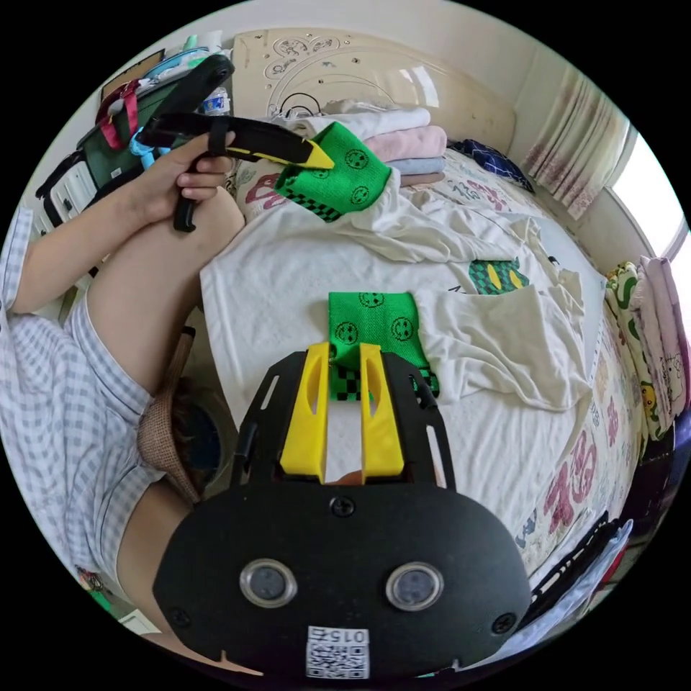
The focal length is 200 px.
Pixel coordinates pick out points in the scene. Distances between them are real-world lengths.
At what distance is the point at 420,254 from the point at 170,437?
81.9cm

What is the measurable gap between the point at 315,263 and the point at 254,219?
0.24m

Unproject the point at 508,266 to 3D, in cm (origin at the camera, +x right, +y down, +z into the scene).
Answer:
(49.0, -25.3, 45.1)

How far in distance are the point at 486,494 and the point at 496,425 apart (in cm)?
12.5

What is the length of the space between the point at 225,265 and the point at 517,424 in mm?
662

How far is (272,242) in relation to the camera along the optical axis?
0.39 meters

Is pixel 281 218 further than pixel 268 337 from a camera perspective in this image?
Yes

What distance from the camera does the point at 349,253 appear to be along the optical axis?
1.273 ft

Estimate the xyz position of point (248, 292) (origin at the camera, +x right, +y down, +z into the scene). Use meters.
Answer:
(-0.171, -0.108, 0.334)

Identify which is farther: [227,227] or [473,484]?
[227,227]

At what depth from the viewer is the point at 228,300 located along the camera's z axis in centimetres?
32.3

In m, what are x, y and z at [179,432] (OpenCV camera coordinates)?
(-0.525, 0.256, 0.494)

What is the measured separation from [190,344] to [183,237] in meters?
0.65

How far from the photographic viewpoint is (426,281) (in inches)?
15.00

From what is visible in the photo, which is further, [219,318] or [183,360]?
[183,360]

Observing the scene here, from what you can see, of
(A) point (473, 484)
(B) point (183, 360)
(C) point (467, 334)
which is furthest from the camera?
(B) point (183, 360)

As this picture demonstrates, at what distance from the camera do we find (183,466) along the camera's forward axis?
0.44 meters

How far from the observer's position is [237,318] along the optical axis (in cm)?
31.4

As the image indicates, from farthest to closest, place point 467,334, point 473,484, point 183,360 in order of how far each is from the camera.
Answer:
point 183,360 → point 467,334 → point 473,484

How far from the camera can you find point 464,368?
1.033 feet

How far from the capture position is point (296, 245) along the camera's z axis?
385mm

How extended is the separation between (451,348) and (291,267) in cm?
33.1

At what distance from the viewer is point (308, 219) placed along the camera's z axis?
421mm
